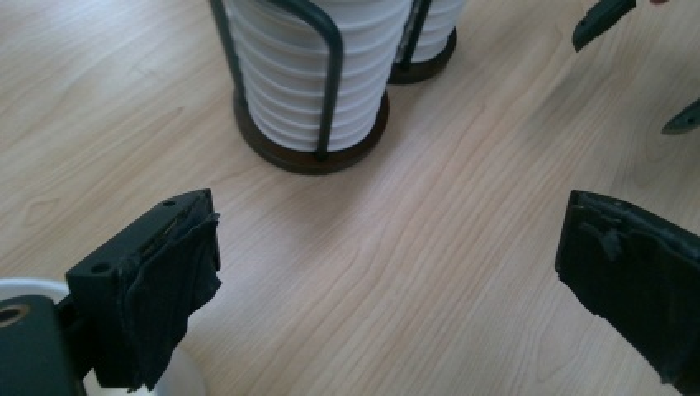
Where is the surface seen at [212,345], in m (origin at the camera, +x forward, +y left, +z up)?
(0.189, 0.073, -0.078)

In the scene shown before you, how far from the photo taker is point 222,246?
0.210 meters

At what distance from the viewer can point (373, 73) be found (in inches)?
6.94

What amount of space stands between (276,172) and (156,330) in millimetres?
171

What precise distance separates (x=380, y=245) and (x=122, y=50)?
0.747ft

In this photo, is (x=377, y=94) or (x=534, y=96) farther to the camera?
(x=534, y=96)

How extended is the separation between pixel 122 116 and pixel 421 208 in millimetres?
206

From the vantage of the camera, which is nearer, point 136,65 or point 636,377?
point 636,377

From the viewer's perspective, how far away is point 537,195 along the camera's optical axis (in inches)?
10.05

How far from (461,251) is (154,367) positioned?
19.6 centimetres

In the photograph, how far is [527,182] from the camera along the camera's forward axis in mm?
258

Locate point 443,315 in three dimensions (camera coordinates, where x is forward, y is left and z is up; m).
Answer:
(0.213, -0.055, -0.070)

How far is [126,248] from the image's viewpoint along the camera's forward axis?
6.4 cm

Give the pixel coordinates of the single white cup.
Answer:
(32,289)

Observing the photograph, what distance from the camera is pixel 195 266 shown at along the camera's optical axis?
0.080m

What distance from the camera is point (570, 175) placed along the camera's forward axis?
26.6 centimetres

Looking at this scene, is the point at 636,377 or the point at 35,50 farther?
the point at 35,50

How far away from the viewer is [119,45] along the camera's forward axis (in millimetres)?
255
